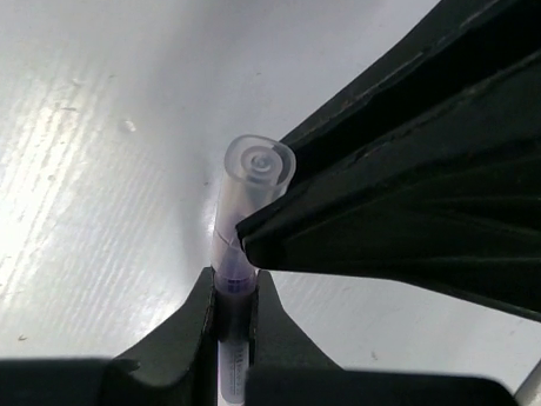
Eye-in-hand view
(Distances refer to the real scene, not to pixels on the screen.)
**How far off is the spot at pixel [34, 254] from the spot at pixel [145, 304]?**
about 53 mm

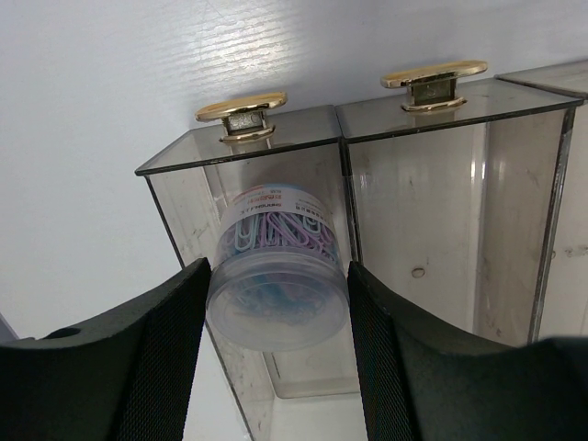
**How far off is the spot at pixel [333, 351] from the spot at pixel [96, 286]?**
about 174 mm

